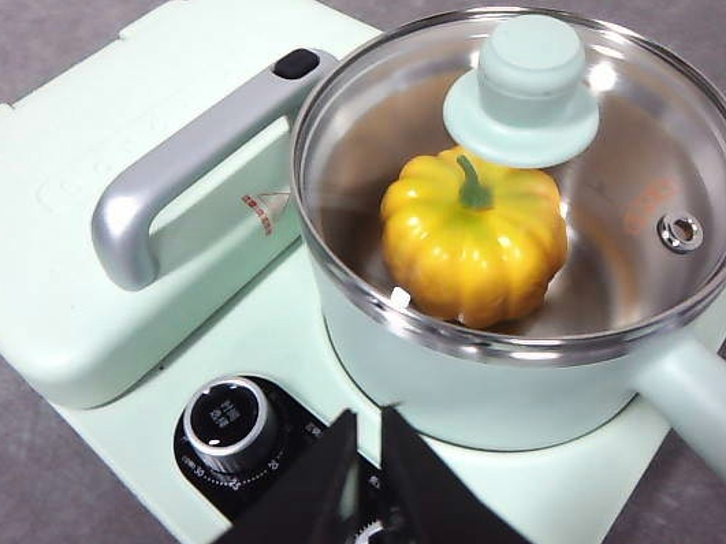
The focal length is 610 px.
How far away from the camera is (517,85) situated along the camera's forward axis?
0.185 metres

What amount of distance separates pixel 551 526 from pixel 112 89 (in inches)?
12.04

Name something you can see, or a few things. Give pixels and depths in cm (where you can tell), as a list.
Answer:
- glossy ribbed pumpkin (473, 250): 24.6 cm
- seated clear glass lid (643, 134)

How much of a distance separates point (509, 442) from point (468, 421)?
2.4cm

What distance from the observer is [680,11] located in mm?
492

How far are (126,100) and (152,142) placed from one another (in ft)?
0.132

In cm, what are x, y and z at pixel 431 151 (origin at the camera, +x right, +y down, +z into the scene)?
(3.1, -5.5, 28.1)

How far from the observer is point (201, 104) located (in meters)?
0.328

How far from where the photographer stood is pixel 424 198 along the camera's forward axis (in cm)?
25.9

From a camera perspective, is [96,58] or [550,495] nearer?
[550,495]

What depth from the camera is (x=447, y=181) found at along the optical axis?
0.262 meters

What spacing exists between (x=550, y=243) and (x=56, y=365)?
0.205m

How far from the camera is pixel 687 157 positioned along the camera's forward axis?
0.759ft

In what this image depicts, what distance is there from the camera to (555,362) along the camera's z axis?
0.180m

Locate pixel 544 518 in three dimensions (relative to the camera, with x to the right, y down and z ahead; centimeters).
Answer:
(6.8, 9.3, 23.2)

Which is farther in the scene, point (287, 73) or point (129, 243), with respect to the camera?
point (287, 73)

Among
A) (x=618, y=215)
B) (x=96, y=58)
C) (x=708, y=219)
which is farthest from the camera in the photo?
(x=96, y=58)

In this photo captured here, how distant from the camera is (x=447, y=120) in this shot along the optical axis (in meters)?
0.211
